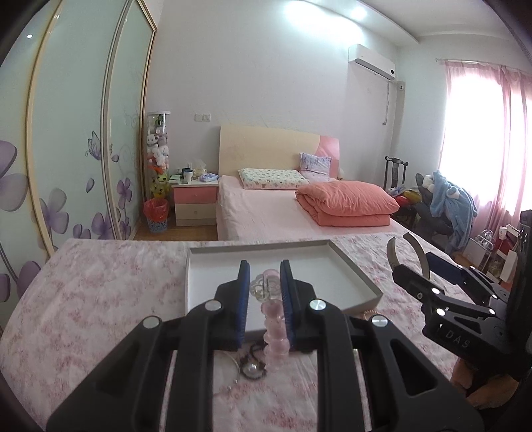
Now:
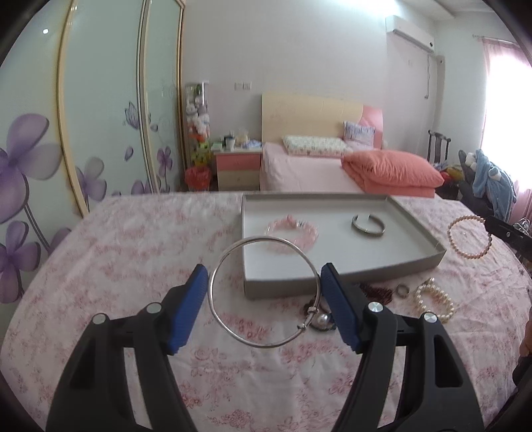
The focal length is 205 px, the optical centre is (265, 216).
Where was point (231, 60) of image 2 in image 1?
[194, 91]
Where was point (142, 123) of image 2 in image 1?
[104, 154]
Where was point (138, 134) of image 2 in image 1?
[100, 165]
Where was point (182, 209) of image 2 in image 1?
[136, 258]
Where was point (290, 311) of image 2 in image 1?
[228, 357]
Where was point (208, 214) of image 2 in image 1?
[159, 265]
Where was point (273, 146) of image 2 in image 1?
[230, 178]
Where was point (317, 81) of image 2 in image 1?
[275, 112]
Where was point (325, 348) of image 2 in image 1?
[258, 387]
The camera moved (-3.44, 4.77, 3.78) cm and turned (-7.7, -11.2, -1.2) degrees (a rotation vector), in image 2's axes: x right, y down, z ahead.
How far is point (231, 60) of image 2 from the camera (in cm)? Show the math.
In image 1: (194, 91)
Lens distortion: too large to triangulate
Depth by eye ~ 167.8 cm
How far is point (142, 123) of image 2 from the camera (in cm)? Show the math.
In image 1: (104, 154)
Lens distortion: too large to triangulate
Depth by eye ~ 116.7 cm
